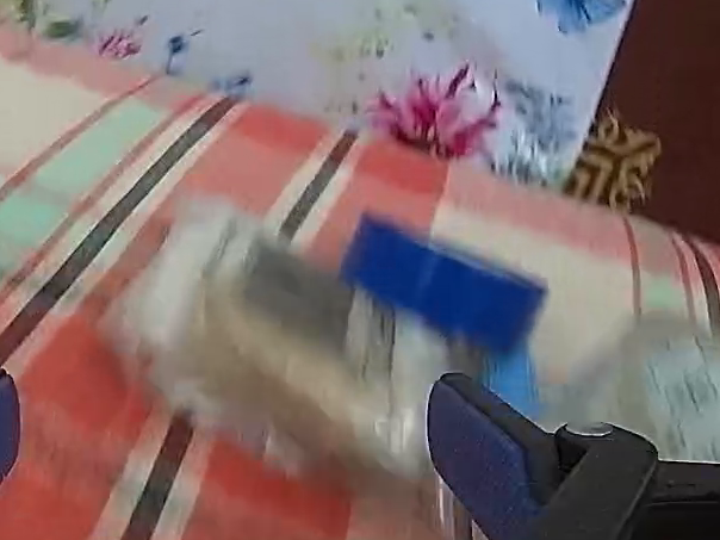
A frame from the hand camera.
(1) Tell me the width of the blue box at x=446, y=289 in the real world. No need to be exact.
Solution: 2cm.
(2) How far away from the viewer does the blue box at x=446, y=289 sit? No need to be exact.
Solution: 21cm.
(3) If you measured the blue box at x=446, y=289 with a tape, what would you get along its longest side? No need to be exact.
Solution: 5cm.
